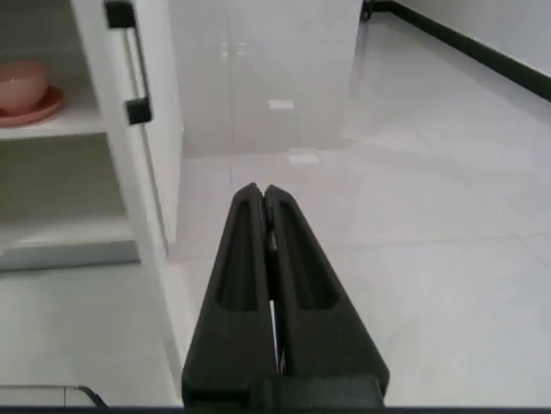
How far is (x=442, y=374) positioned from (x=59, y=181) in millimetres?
1003

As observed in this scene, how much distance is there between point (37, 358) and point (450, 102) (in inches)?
64.85

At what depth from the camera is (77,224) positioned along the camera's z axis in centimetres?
85.7

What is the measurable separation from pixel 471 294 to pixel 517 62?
4.914 feet

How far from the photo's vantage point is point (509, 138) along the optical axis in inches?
55.12

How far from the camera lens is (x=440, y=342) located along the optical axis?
2.650 ft

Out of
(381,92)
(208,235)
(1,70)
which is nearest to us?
(1,70)

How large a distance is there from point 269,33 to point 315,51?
16.2cm

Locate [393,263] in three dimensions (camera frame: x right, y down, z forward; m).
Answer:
(0.288, 0.142, 0.959)

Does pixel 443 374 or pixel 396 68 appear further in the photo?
pixel 396 68

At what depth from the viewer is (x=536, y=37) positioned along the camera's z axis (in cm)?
179.6

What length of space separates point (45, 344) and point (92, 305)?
12.2 cm

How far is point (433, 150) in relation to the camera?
1.331 metres

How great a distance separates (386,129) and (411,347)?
33.92 inches

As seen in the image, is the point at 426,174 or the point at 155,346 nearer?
the point at 155,346

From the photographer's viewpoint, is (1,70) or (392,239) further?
(392,239)

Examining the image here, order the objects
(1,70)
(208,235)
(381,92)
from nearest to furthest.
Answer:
1. (1,70)
2. (208,235)
3. (381,92)

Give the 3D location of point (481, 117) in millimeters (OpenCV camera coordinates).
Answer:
(774, -336, 1499)

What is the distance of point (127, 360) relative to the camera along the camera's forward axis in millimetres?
740

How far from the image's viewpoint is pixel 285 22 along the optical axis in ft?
3.770

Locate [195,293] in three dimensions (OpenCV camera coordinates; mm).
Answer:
(-188, 206, 868)

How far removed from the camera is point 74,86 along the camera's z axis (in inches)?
31.10

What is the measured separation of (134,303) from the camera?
33.03 inches
